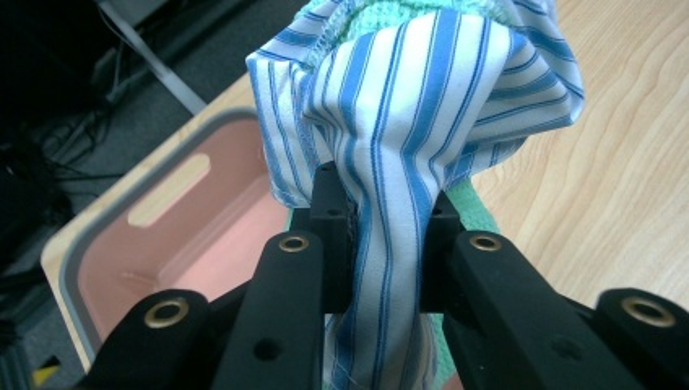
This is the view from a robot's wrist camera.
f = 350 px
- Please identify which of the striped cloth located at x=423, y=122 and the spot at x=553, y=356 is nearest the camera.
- the spot at x=553, y=356
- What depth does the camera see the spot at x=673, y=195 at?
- about 26.8 cm
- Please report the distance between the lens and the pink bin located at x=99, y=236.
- about 26.3 cm
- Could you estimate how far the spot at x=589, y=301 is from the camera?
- about 24.6 cm
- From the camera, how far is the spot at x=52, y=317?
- about 105.8 cm
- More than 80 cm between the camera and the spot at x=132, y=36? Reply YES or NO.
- YES
